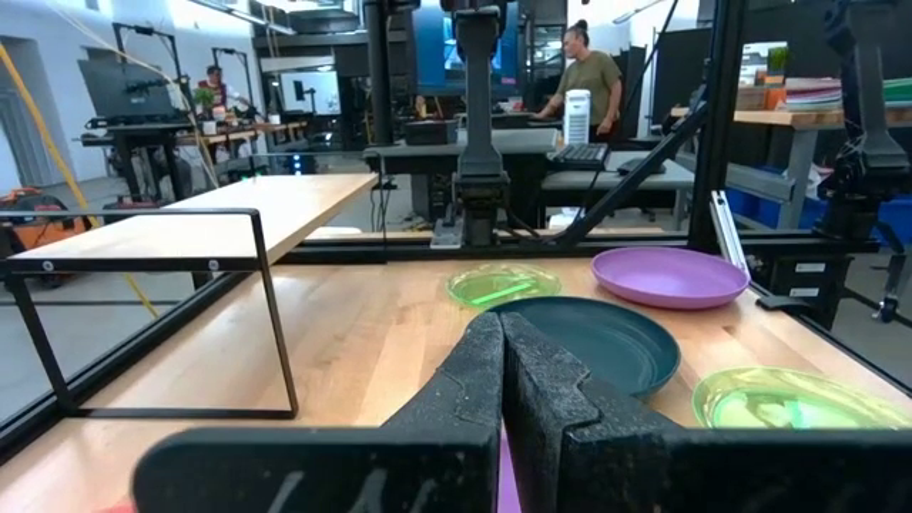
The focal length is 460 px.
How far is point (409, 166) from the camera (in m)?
1.102
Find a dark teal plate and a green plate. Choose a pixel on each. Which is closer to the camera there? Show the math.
Dark teal plate: at (609, 335), depth ≈ 48.0 cm
Green plate: at (755, 396), depth ≈ 39.1 cm
Depths: 39.1 < 48.0
Closer to the camera: green plate
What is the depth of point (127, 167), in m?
3.411
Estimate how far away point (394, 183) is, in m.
1.186
